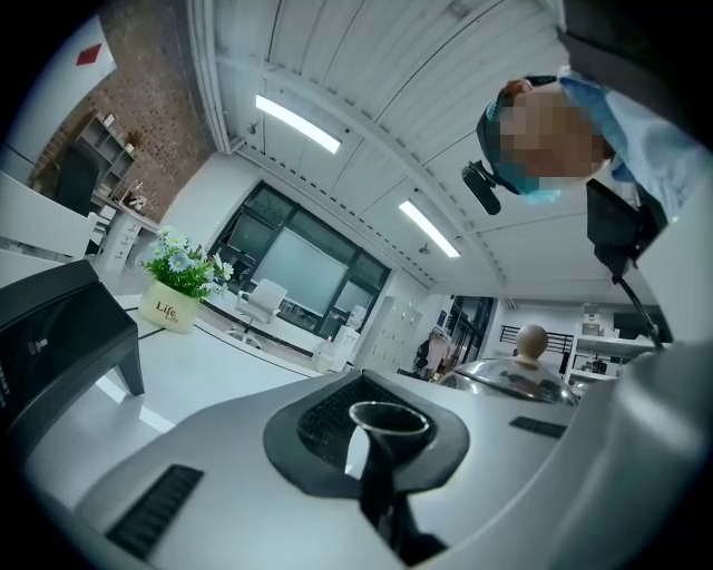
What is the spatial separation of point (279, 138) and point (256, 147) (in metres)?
0.78

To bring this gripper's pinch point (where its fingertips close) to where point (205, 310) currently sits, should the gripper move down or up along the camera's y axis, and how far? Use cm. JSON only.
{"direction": "down", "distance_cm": 34.9}

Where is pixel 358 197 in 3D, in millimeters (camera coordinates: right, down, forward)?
(-11, -1590, 2772)

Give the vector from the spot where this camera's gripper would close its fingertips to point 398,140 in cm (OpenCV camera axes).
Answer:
(43.3, -168.8, 138.6)

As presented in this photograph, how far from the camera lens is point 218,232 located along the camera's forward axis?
246.0 centimetres

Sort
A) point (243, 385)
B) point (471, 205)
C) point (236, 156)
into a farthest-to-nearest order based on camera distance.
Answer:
point (236, 156) → point (471, 205) → point (243, 385)

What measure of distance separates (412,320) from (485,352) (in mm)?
3298

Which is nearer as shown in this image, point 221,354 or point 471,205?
point 221,354

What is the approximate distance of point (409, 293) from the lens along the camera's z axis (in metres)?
4.14

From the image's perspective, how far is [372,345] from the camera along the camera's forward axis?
3.14 meters

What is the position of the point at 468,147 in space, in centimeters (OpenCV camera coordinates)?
(108.0, -137.6, 118.7)

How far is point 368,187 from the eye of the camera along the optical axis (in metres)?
2.44

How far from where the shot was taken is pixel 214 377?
0.21 metres

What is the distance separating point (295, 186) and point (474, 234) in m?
3.19

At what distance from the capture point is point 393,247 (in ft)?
12.47

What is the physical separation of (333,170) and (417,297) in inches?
136.31

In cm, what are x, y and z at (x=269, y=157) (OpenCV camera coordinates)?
(-174.3, -251.8, 254.6)

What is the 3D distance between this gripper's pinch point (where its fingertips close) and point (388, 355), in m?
3.50

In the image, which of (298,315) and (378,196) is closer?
(378,196)

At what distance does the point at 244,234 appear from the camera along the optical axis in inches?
111.81

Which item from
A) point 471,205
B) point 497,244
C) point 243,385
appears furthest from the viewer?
point 497,244

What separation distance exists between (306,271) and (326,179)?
180.4 cm

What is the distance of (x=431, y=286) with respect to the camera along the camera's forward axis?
435.4cm

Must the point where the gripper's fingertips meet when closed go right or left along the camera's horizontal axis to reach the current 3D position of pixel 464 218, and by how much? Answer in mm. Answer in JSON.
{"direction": "right", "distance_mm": 1440}

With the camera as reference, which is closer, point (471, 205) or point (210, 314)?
point (471, 205)

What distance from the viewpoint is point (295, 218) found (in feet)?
10.70

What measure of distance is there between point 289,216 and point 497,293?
449.1 cm
